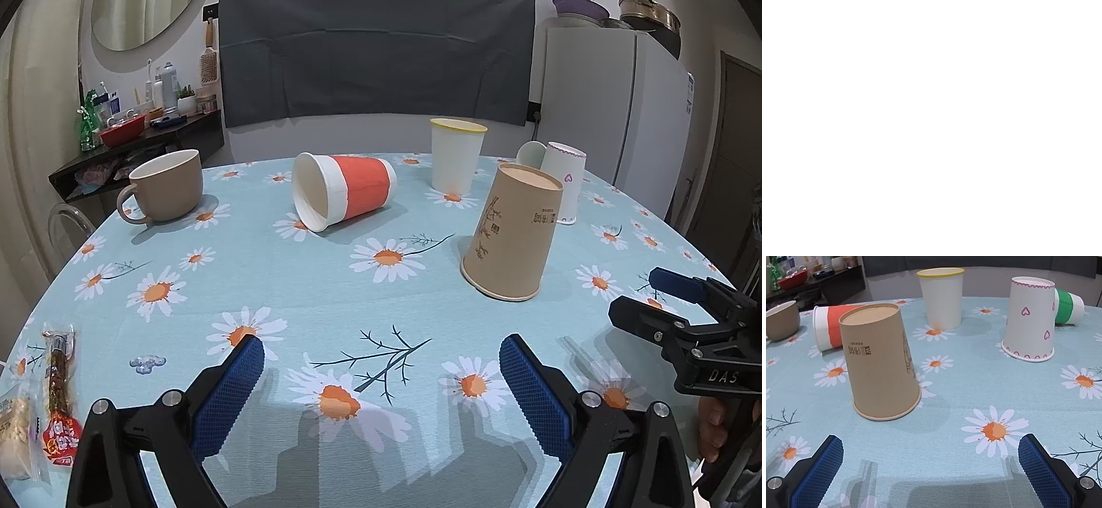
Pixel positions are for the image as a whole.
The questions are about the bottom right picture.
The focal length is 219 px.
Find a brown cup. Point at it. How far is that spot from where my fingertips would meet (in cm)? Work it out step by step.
Where the fingertips would meet: pixel (929, 436), depth ≈ 12.9 cm
Brown cup: pixel (882, 361), depth ≈ 16.6 cm
Forward = object depth - fingertip depth = 16.6 - 12.9 = 3.7 cm
Right of the fingertips ≈ -3.6 cm
Down from the fingertips ≈ -4.8 cm
Straight-line distance = √(forward² + right² + down²) = √(3.7² + (-3.6)² + (-4.8)²) = 7.0 cm
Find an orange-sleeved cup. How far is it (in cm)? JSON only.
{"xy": [829, 328], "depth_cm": 28.7}
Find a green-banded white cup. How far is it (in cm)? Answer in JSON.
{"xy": [1069, 310], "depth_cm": 29.2}
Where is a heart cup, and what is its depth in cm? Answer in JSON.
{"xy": [1032, 319], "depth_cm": 21.9}
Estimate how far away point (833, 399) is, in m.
0.222
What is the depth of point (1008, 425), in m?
0.170
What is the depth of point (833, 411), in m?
0.206
